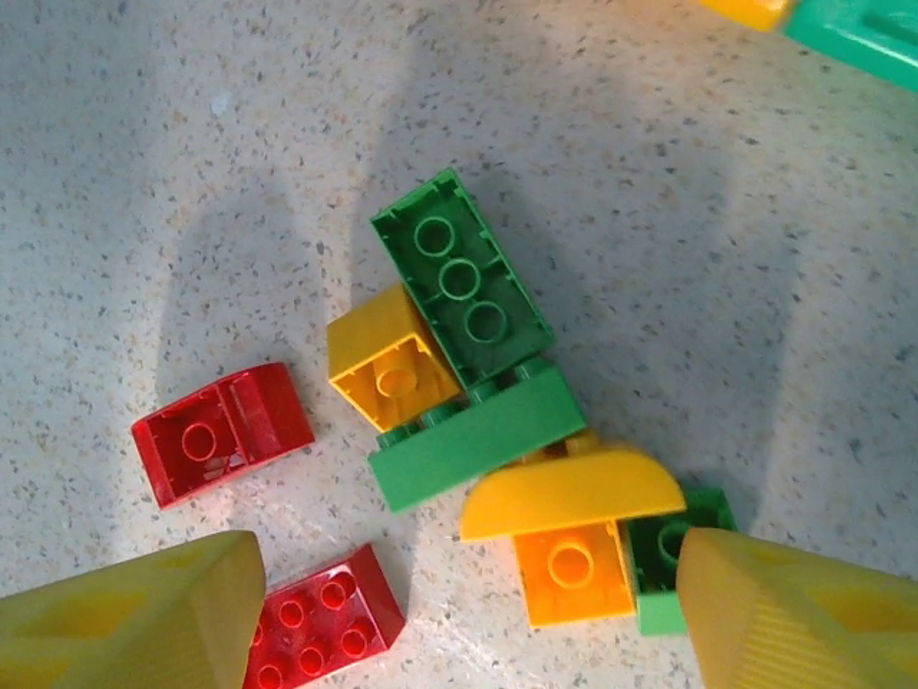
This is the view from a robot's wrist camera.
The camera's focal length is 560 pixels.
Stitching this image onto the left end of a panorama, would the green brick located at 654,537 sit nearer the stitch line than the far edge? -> yes
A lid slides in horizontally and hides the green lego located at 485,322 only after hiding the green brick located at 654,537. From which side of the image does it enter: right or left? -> right
